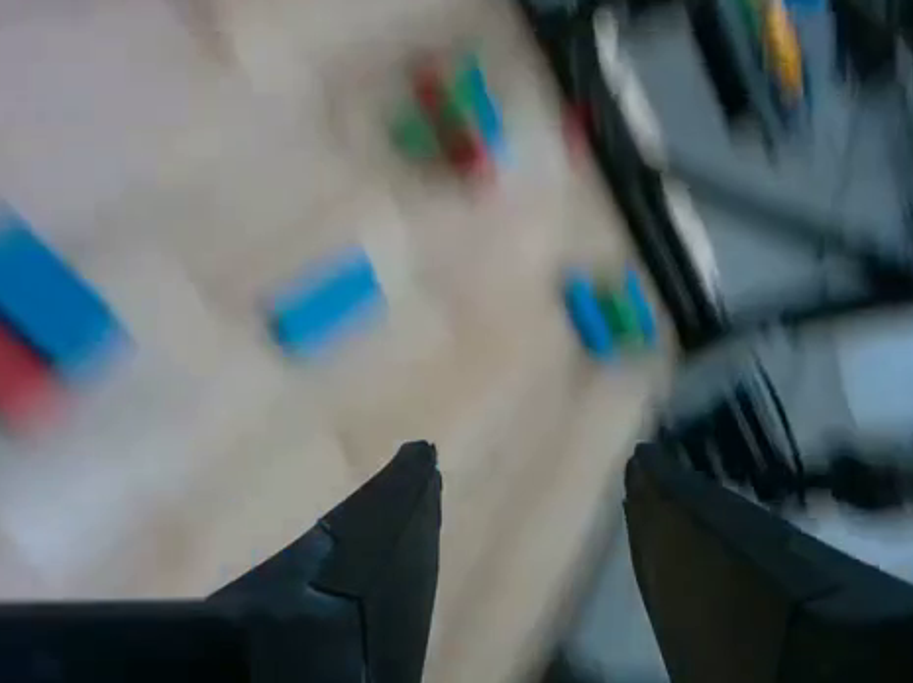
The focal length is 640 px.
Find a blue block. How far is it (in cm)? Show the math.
Location: (10, 273)
Edge pixels: (8, 327), (68, 265)
Span in the image = sqrt((68 - 8)**2 + (327 - 265)**2) = 86 px
Real span ~ 3.2 cm
Depth = focal length * real span / span in the image = 640 * 3.2 / 86 = 23.8 cm
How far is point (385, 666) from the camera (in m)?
0.07
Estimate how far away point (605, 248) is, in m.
0.63
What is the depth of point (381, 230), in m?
0.42
